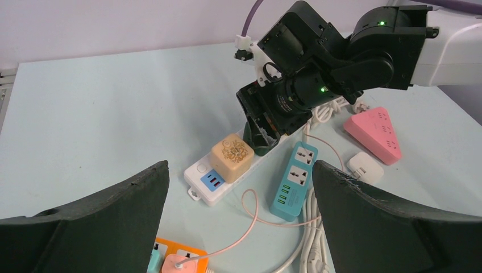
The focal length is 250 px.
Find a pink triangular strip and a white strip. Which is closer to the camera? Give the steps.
Pink triangular strip: at (375, 133), depth ≈ 53.2 cm
White strip: at (204, 182), depth ≈ 42.7 cm
Compare the depths: 42.7 < 53.2
Closer to the camera: white strip
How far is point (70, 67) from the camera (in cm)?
60.3
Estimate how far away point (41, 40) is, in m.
0.576
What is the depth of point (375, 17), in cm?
24.1
